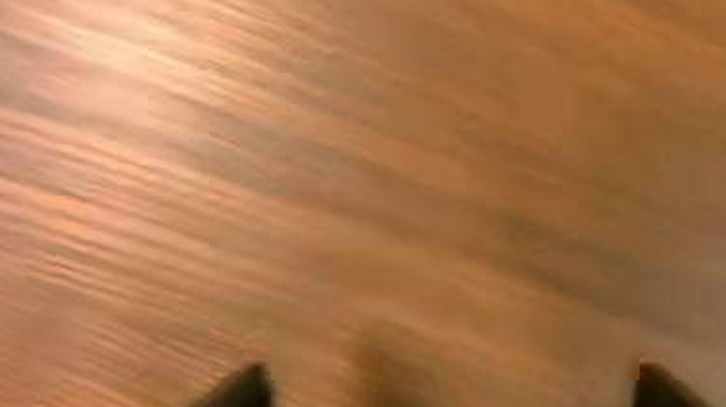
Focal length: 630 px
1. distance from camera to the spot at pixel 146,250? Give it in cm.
In this image, the depth of the spot at pixel 146,250 is roughly 14.1 cm.
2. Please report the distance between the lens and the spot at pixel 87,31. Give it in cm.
Seen from the camera, the spot at pixel 87,31 lies at a depth of 13.9 cm.
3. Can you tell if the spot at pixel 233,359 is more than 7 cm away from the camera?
yes
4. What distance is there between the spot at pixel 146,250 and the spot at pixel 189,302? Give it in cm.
Straight-line distance, the spot at pixel 146,250 to the spot at pixel 189,302: 1.4 cm.
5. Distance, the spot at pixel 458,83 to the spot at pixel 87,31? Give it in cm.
As the crow flies, the spot at pixel 458,83 to the spot at pixel 87,31 is 7.9 cm.
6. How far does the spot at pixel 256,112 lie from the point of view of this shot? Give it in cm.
The distance between the lens and the spot at pixel 256,112 is 13.8 cm.
